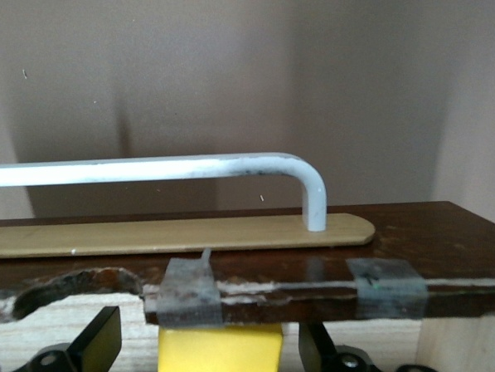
| the handle at pixel [197, 166] from fingertips, gripper axes | left by 0.1in; up by 3.0in; back by 1.5in |
| the yellow block at pixel [230, 361] lateral offset from jaws | right by 0.4in |
